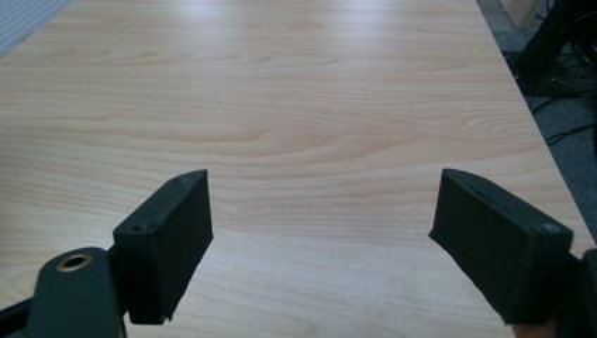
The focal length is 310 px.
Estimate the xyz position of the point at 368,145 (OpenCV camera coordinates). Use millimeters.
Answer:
(51, -17, 221)

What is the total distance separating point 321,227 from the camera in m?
0.183

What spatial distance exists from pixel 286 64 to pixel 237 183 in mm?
138

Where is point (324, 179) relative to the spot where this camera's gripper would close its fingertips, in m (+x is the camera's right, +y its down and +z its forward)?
(0.009, 0.001, 0.092)

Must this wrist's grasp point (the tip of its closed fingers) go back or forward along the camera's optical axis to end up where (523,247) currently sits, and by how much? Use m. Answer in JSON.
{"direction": "back", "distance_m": 0.049}

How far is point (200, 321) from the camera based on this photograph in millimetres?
154

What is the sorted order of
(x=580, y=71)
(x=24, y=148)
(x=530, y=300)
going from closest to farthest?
1. (x=530, y=300)
2. (x=24, y=148)
3. (x=580, y=71)

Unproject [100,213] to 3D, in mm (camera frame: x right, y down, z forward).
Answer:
(-126, 29, 194)

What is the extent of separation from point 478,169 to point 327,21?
0.222m

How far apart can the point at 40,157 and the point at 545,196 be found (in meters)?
0.349

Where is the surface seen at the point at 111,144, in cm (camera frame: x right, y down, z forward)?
(-14.1, -1.8, 23.1)

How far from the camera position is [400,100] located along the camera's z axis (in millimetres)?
249

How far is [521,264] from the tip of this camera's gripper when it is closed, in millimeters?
63

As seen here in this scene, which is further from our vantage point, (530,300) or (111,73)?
(111,73)

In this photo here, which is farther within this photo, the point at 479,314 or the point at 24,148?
the point at 24,148

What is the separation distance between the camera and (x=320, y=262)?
0.170 meters

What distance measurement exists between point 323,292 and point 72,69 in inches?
12.30

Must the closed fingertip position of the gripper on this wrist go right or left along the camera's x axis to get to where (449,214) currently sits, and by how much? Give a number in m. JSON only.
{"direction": "right", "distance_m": 0.035}

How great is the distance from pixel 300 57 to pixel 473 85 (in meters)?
0.154

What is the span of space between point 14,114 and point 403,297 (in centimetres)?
32.9

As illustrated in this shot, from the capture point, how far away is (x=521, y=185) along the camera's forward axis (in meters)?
0.195

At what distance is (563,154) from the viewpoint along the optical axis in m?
1.098

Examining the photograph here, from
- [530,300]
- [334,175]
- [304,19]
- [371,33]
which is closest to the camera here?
[530,300]

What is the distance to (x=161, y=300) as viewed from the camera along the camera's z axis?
6.8 cm

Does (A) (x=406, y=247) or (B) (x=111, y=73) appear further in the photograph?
(B) (x=111, y=73)

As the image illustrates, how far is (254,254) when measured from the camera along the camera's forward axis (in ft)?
0.573

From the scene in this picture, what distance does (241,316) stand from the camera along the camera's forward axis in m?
0.155
